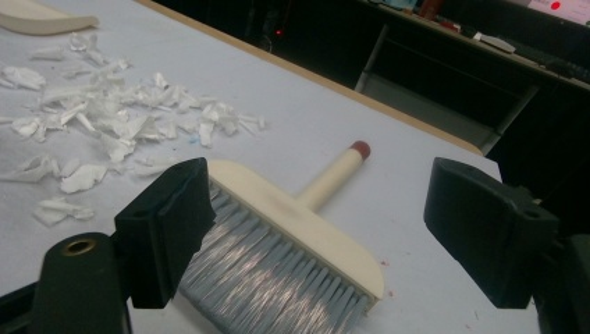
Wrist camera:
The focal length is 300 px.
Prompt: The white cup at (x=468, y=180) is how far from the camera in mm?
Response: This photo doesn't show any white cup.

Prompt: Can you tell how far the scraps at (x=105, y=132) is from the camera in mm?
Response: 263 mm

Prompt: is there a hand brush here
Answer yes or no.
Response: yes

